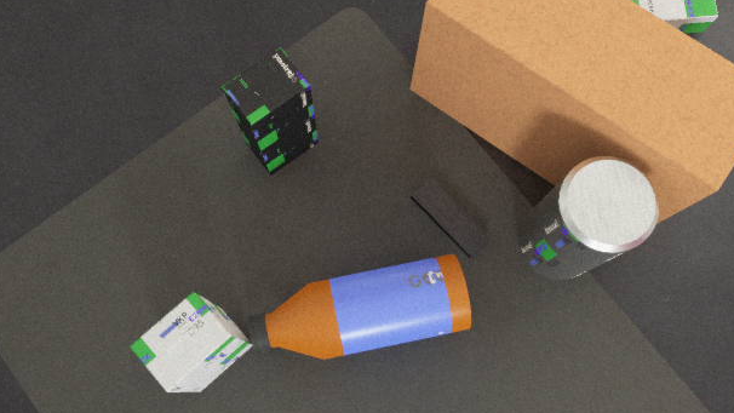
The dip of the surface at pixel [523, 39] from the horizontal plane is 0°.
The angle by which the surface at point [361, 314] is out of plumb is 80°.
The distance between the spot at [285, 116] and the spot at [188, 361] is 185mm.
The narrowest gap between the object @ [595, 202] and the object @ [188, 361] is 231mm.
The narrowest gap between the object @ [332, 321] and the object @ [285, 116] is 103mm.
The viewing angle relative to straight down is 15°.
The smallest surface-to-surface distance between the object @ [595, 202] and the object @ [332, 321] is 61mm.
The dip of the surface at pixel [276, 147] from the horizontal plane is 90°.
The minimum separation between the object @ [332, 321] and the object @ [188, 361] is 5mm.
